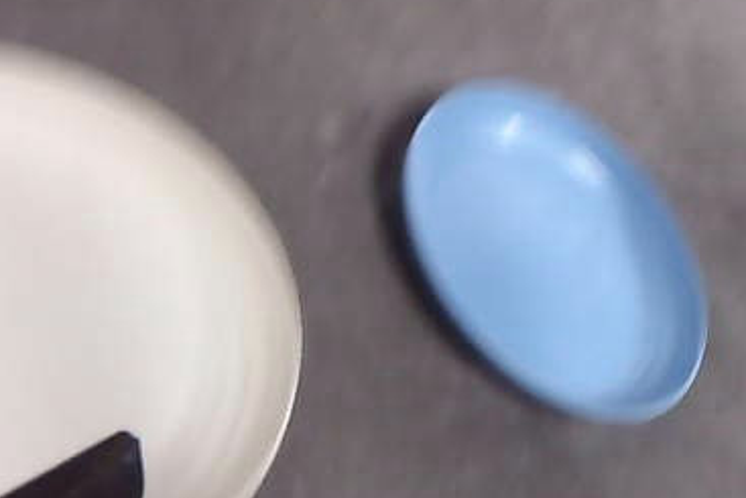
For the next grasp on the white plate located at (x=15, y=314), shift left or shift right?
The answer is left.
would 9 cm of forward travel leave the gripper short of the white plate located at (x=15, y=314)
Return a boolean.
True
